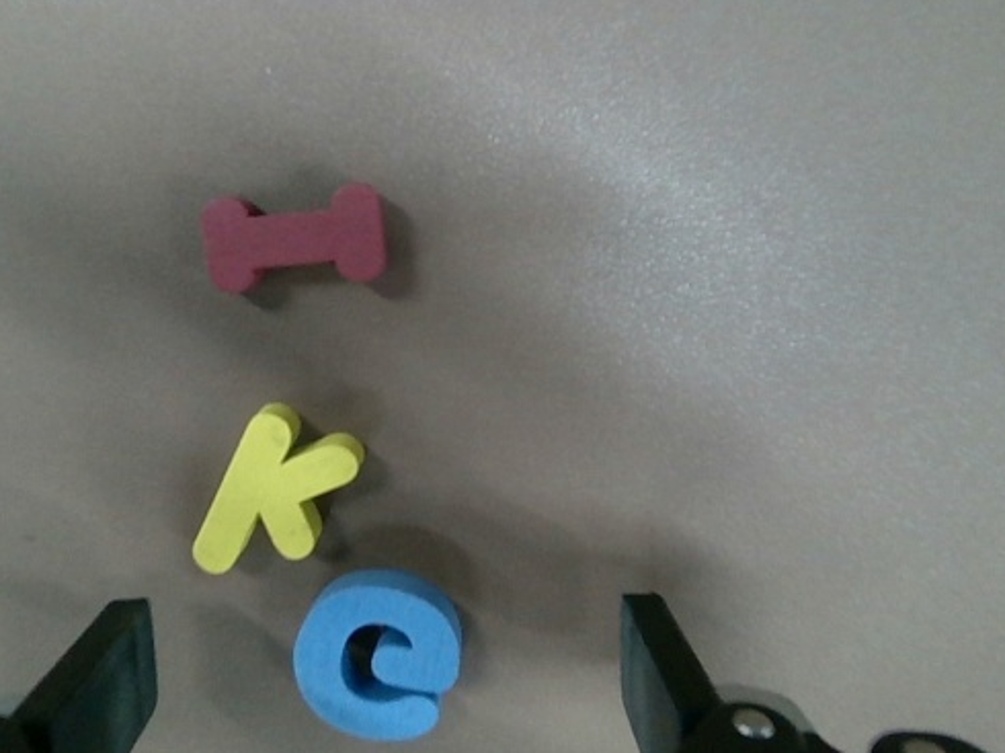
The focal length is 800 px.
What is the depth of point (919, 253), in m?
0.14
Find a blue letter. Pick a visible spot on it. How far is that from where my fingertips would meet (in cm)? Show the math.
Where the fingertips would meet: pixel (389, 608), depth ≈ 16.4 cm
Blue letter: pixel (392, 704), depth ≈ 14.4 cm
Ahead = object depth − fingertip depth = 14.4 − 16.4 = -2.0 cm
Right of the fingertips ≈ 0.2 cm
Down from the fingertips ≈ 1.1 cm
Straight-line distance = √(ahead² + right² + down²) = √((-2.0)² + 0.2² + 1.1²) = 2.3 cm
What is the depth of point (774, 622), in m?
0.15
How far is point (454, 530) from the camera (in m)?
0.15
